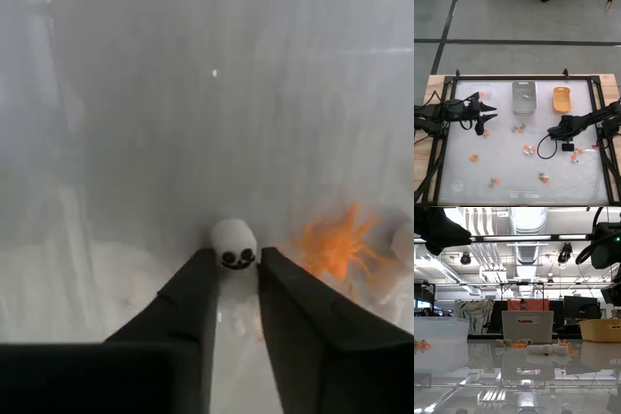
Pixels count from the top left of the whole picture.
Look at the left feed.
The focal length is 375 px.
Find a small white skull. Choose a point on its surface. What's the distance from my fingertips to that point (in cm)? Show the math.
Where the fingertips would meet: pixel (246, 269), depth ≈ 10.9 cm
Small white skull: pixel (235, 244), depth ≈ 10.0 cm
Forward = object depth - fingertip depth = 10.0 - 10.9 = -0.9 cm
Right of the fingertips ≈ -0.4 cm
Down from the fingertips ≈ -0.8 cm
Straight-line distance = sqrt(forward^2 + right^2 + down^2) = sqrt((-0.9)^2 + (-0.4)^2 + (-0.8)^2) = 1.3 cm
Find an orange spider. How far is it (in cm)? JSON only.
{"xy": [341, 244], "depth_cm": 11.3}
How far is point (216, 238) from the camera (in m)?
0.103
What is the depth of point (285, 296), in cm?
7.9
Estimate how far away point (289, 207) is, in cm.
10.7
